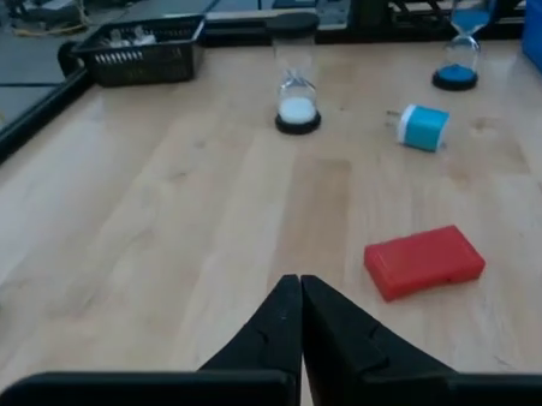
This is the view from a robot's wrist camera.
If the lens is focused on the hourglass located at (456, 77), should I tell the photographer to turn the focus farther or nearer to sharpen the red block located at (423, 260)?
nearer
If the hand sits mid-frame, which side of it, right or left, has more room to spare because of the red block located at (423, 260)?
left
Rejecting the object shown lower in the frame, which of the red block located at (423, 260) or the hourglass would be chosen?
the hourglass
